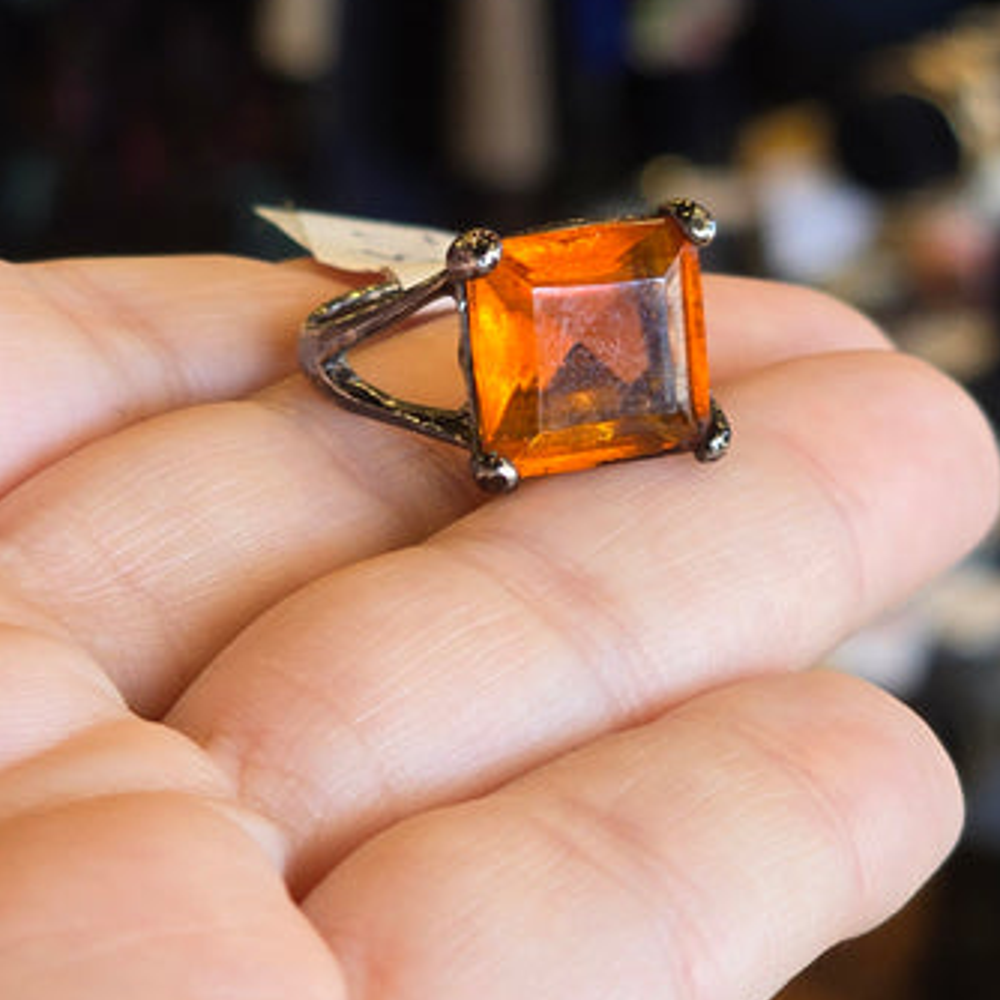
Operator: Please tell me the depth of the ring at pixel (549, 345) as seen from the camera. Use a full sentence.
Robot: In this image, the depth of the ring at pixel (549, 345) is roughly 22.0 centimetres.
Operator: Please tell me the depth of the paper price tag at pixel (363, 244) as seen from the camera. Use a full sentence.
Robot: In this image, the depth of the paper price tag at pixel (363, 244) is roughly 23.9 centimetres.
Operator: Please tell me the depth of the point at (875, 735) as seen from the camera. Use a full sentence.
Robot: In this image, the depth of the point at (875, 735) is roughly 19.2 centimetres.
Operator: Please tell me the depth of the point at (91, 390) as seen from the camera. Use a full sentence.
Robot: In this image, the depth of the point at (91, 390) is roughly 22.2 centimetres.
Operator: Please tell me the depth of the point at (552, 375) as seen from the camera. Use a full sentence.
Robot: In this image, the depth of the point at (552, 375) is roughly 21.8 centimetres.
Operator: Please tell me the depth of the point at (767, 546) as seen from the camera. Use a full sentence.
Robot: In this image, the depth of the point at (767, 546) is roughly 20.6 centimetres.
